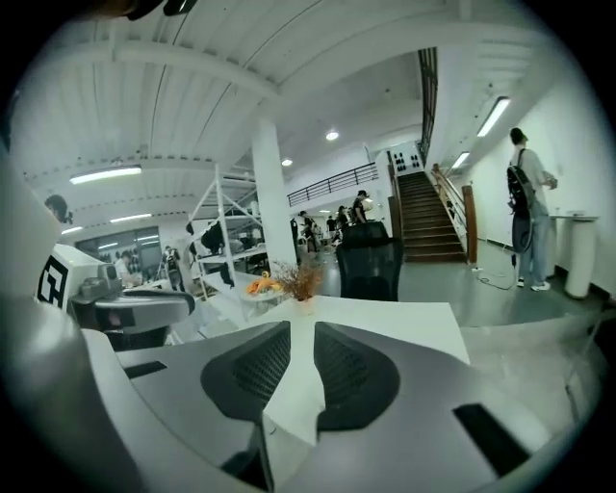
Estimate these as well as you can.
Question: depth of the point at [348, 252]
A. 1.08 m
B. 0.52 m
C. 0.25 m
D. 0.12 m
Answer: A. 1.08 m

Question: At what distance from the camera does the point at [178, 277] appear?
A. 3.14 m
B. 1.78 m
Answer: A. 3.14 m

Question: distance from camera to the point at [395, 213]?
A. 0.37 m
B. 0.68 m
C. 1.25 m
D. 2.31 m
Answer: D. 2.31 m

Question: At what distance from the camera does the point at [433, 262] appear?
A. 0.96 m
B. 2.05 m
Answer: B. 2.05 m

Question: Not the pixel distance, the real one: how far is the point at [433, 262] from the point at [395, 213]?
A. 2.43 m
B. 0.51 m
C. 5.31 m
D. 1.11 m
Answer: D. 1.11 m

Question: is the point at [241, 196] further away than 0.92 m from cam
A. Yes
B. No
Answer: A. Yes

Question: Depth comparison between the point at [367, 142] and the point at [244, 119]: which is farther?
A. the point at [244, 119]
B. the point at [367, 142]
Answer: B. the point at [367, 142]

